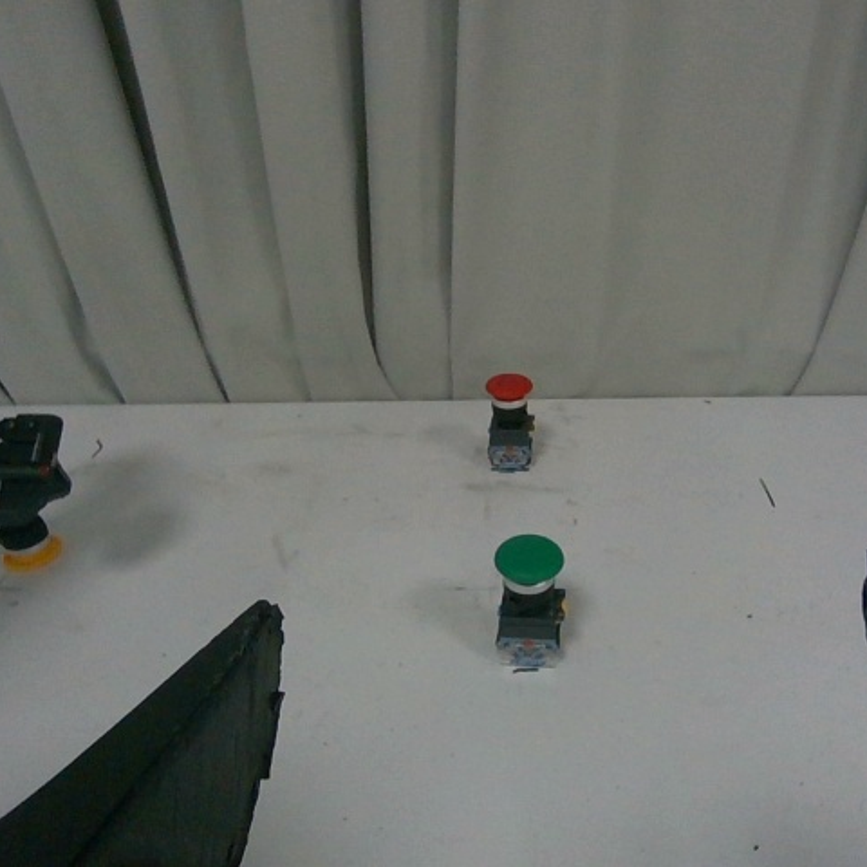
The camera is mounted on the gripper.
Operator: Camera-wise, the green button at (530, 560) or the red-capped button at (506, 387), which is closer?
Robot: the green button
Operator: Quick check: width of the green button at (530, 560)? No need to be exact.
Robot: 0.04 m
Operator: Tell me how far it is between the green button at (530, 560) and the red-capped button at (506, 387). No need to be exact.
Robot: 0.22 m
